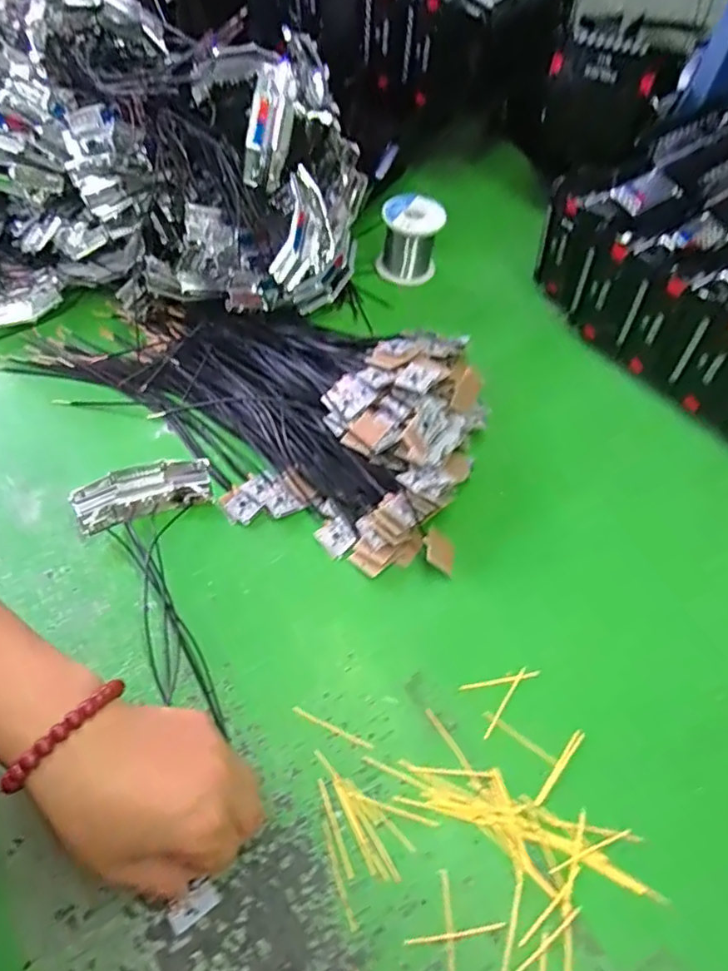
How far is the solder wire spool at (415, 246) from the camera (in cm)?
61.7
